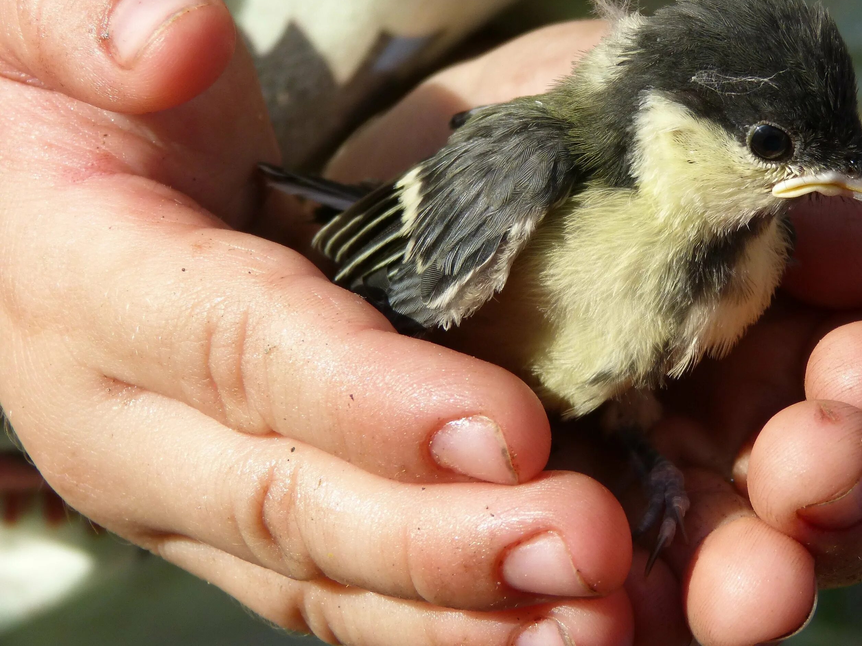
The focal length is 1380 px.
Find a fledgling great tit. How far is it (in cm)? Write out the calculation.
Location: (621, 200)
Edges: (394, 323), (852, 76)
Apparent span = sqrt((852 - 394)^2 + (323 - 76)^2) = 520 px
True span: about 6.4 cm
Depth = focal length * true span / apparent span = 1380 * 6.4 / 520 = 17.0 cm
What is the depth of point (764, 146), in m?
0.166
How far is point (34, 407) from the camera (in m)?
0.174
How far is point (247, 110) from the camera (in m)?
0.193
